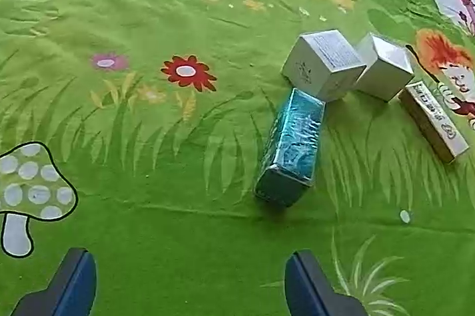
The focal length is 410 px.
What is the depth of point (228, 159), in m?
0.258
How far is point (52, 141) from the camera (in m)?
0.233
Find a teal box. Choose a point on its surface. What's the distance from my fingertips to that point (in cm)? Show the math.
Where the fingertips would meet: pixel (186, 255), depth ≈ 13.1 cm
Teal box: pixel (290, 148), depth ≈ 23.3 cm
Forward = object depth - fingertip depth = 23.3 - 13.1 = 10.2 cm
Right of the fingertips ≈ 6.0 cm
Down from the fingertips ≈ -3.5 cm
Distance = sqrt(forward^2 + right^2 + down^2) = sqrt(10.2^2 + 6.0^2 + (-3.5)^2) = 12.3 cm
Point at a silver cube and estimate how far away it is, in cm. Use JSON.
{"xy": [384, 68], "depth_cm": 30.2}
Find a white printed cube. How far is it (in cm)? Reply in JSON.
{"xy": [323, 62], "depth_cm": 27.4}
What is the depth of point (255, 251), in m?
0.228
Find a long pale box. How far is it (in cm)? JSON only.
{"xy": [433, 120], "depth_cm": 31.3}
